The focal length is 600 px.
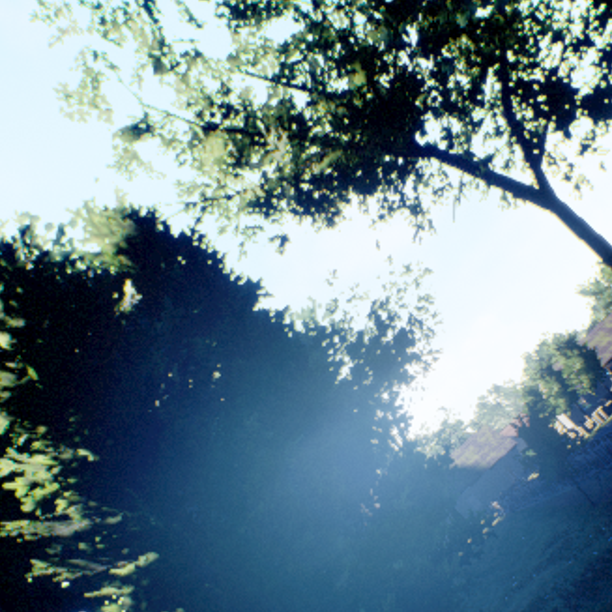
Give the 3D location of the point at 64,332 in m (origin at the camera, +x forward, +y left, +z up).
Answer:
(15.22, 5.52, -0.79)

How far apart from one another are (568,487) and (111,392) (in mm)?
20365

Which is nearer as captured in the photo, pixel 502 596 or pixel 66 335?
pixel 66 335

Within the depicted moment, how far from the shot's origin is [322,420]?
25.2 metres

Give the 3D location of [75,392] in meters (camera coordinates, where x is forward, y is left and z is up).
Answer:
(13.88, 4.91, -2.01)

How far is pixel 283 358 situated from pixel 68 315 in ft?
44.2

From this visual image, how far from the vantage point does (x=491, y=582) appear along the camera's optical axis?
2375 centimetres

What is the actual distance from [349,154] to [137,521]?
20143 mm

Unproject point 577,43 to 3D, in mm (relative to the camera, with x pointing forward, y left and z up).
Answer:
(24897, -11031, 10366)

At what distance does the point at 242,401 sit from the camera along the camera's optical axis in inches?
1063

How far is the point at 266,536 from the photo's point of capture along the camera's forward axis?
13.3 m

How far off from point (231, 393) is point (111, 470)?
15130 mm

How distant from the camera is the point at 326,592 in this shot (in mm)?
12204

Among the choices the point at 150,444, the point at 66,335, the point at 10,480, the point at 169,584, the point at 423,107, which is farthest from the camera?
the point at 423,107

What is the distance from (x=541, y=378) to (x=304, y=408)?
33835mm

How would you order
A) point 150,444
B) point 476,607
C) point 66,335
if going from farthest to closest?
point 476,607 > point 66,335 > point 150,444

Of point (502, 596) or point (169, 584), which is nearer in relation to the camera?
point (169, 584)

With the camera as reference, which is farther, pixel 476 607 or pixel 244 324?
pixel 244 324

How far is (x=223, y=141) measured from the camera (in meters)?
30.2

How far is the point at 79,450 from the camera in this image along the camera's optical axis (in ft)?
39.2

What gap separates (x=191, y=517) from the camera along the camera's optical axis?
1362 cm

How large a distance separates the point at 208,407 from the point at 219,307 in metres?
12.0

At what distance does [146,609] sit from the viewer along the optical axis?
12148mm
